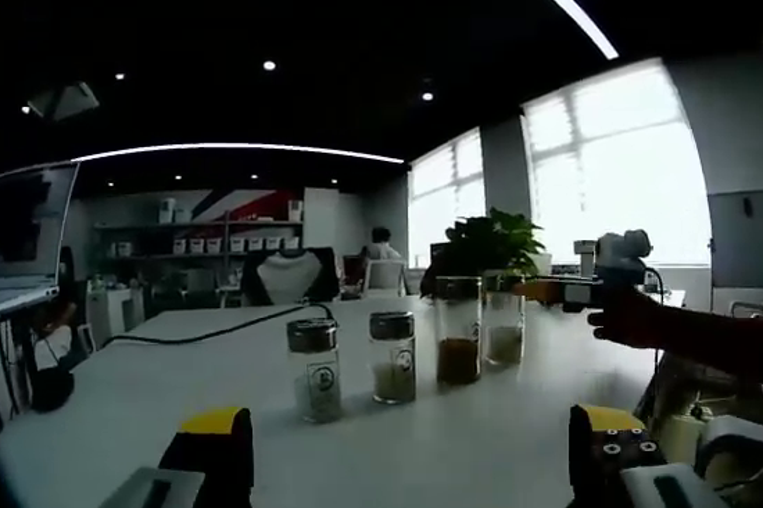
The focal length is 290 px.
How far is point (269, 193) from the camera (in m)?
4.732
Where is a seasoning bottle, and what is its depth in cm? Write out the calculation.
Position in the image: (393, 343)
Endpoints: (373, 358), (414, 356)
Size in pixels = √((414 − 373)² + (358 − 356)²) = 41 px
Physical size ≈ 4.0 cm
Depth = focal length × physical size ÷ size in pixels = 290 × 4.0 ÷ 41 = 28.3 cm
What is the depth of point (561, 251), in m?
2.444
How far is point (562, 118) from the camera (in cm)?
223.4
